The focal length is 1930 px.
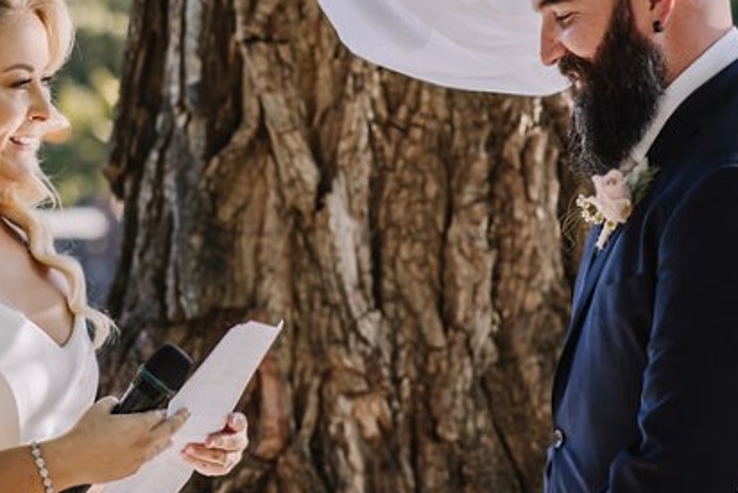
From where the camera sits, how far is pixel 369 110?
499cm

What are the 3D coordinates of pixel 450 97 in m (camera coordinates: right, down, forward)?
(0.21, -0.39, 5.00)

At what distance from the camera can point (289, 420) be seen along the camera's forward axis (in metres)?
5.01

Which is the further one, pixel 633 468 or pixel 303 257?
pixel 303 257

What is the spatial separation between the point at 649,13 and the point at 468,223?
1.91 metres

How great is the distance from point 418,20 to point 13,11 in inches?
39.2

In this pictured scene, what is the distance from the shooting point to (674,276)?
2933 mm

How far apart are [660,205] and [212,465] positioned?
0.85 metres

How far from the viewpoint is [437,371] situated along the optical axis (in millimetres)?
5018

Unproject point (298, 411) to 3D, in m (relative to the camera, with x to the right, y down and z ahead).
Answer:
(-0.18, 0.43, 5.02)

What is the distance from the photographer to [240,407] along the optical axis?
5070mm

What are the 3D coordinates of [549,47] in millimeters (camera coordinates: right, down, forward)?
(301, -333, 3224)

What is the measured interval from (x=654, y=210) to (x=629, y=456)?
1.30 feet

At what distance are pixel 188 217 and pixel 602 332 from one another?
213 centimetres

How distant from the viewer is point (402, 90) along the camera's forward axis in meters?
5.00

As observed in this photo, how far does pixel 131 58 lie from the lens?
5.37 meters

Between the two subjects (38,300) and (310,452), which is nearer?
(38,300)

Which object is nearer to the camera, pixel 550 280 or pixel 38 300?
pixel 38 300

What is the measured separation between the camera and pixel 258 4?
5.00 meters

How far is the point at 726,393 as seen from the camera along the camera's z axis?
2861 mm

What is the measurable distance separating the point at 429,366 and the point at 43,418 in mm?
1988
